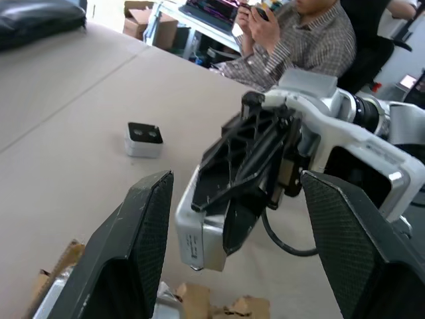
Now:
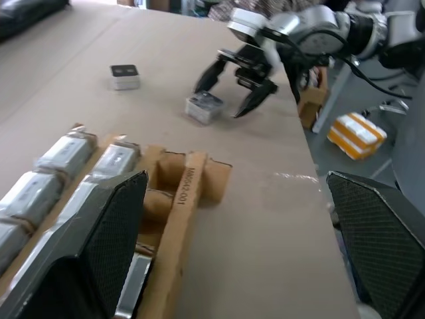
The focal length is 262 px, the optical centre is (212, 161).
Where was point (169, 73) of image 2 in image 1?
[193, 141]
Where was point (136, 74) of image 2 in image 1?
[160, 141]
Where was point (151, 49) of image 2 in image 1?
[171, 103]
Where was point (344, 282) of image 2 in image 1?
out of view
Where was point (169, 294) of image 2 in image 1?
out of view
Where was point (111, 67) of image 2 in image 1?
[129, 124]
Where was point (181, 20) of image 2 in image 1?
[202, 74]
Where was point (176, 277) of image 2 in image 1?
out of view
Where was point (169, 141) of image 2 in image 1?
hidden
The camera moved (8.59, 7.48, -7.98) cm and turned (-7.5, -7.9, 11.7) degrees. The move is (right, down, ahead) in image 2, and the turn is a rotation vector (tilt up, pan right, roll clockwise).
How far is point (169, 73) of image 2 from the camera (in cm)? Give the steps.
Same point in image 1: (193, 141)
Lens distortion: small
With the camera's turn undone = (193, 141) rotated by (7.5, 7.9, -11.7) degrees = (222, 107)
Parallax in x = 222 - 169 = 53 px
Pixels from centre = 222 - 212 = 10 px
Depth = (focal length * move right - pixels from centre * move ahead) / parallax = (262 * 8.59 - 10 * (-7.98)) / 53 = (2250.58 - (-79.8)) / 53 = 2330.38 / 53 = 44.0 cm
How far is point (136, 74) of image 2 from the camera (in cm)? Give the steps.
Same point in image 1: (160, 141)
Lens distortion: small
With the camera's turn undone = (160, 141) rotated by (7.5, 7.9, -11.7) degrees = (190, 114)
Parallax in x = 190 - 136 = 54 px
Pixels from centre = 190 - 212 = -22 px
Depth = (focal length * move right - pixels from centre * move ahead) / parallax = (262 * 8.59 - (-22) * (-7.98)) / 54 = (2250.58 - 175.56) / 54 = 2075.02 / 54 = 38.4 cm
